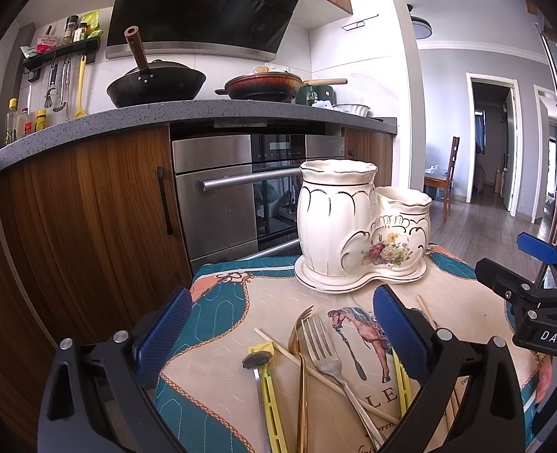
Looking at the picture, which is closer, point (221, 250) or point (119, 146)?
point (119, 146)

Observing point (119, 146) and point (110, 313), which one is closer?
point (119, 146)

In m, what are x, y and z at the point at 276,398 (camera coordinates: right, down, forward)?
(-0.002, 0.134, 0.139)

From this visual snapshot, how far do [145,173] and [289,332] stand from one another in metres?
0.409

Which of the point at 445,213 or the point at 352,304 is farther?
the point at 445,213

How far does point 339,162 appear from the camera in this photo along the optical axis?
26.4cm

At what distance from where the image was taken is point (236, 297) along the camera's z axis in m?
0.257

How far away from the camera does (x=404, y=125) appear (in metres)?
0.908

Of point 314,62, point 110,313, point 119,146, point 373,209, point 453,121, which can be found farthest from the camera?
point 453,121

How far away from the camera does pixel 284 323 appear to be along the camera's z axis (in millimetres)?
221

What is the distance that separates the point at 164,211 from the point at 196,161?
132mm

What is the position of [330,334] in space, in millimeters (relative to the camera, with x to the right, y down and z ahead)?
(52, 107, 203)

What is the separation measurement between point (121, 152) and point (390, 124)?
3.517 ft

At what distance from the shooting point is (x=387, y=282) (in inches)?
10.51

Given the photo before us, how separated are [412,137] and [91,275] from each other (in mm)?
1321

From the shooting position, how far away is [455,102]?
2159 mm

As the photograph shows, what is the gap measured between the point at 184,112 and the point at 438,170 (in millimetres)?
3479

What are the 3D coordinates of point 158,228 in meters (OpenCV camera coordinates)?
(-0.265, 0.004, 0.450)

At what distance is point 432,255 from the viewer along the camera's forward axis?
0.318m

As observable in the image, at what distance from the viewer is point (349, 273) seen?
24.0 cm

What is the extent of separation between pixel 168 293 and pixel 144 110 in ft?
1.386

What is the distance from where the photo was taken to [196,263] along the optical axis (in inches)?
21.09

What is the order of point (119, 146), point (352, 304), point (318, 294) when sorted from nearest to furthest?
point (352, 304), point (318, 294), point (119, 146)
